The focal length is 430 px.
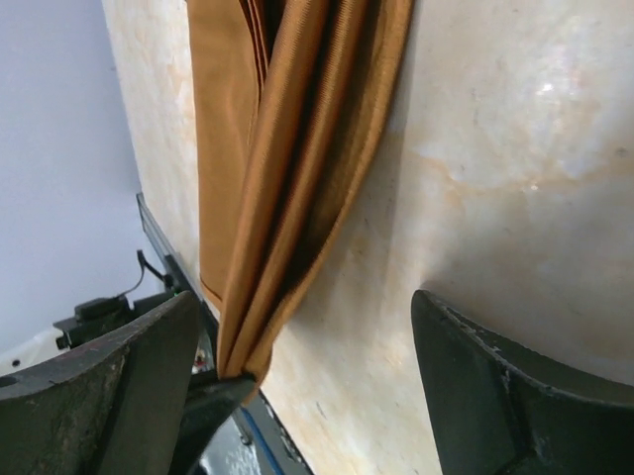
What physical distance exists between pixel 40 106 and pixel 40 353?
0.386 meters

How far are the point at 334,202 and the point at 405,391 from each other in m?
0.082

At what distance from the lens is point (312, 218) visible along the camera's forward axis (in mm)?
173

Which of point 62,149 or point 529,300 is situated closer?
point 529,300

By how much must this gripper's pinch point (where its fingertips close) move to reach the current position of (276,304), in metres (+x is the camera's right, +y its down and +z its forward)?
(-0.014, 0.008, 0.041)

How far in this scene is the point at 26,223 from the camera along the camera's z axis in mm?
686

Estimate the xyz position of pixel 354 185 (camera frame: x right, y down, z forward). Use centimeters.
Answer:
(1.3, -1.9, 15.4)

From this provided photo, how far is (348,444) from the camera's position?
24.0 cm

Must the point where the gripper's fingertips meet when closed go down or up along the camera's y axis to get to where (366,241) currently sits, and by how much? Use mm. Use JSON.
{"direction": "up", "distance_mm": 20}

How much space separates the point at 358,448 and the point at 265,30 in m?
0.213

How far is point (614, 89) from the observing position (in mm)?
82

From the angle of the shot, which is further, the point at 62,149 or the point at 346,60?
the point at 62,149

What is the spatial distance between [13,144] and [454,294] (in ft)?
2.353

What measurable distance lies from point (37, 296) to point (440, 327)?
820 millimetres

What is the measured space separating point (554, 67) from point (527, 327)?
6.5 centimetres

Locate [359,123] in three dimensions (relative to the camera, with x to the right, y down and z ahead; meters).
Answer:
(0.014, -0.039, 0.147)

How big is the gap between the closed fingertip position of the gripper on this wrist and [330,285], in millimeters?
60

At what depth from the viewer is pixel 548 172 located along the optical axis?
0.323ft

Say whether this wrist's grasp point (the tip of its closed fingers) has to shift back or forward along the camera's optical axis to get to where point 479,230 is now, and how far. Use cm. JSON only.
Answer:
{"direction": "back", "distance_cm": 2.9}

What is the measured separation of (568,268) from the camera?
3.94 inches

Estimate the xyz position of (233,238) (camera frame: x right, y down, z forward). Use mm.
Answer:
(-55, 1, 281)

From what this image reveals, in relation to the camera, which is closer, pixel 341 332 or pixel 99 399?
pixel 99 399

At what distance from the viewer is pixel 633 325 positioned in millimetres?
90

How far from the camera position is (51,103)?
24.91 inches

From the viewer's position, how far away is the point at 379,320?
17.7cm

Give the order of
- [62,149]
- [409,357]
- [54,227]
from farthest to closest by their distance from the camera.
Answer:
1. [54,227]
2. [62,149]
3. [409,357]

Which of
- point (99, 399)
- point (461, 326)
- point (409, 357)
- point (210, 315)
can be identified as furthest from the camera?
point (210, 315)
